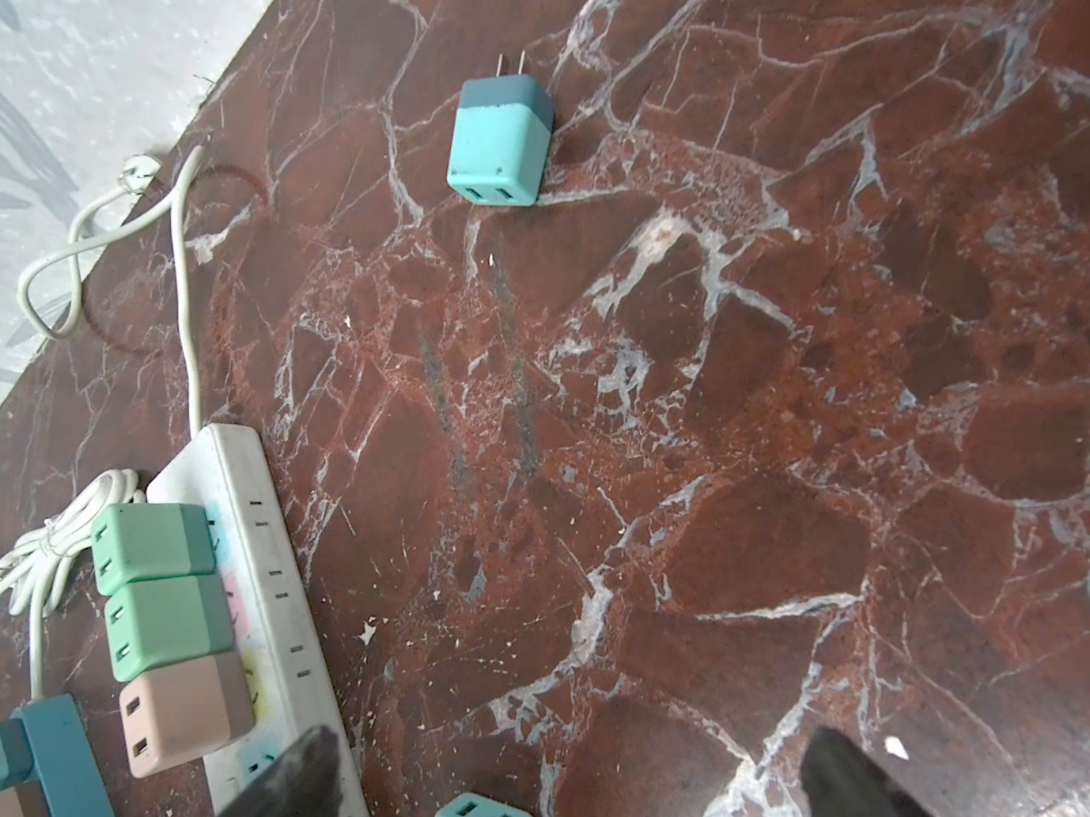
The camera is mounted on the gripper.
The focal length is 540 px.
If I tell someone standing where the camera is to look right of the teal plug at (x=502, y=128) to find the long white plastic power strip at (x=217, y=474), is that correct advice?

no

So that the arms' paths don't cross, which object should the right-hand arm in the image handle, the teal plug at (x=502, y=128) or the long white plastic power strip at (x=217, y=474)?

the teal plug

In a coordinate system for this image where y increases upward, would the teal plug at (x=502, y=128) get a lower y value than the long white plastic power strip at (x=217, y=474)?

no

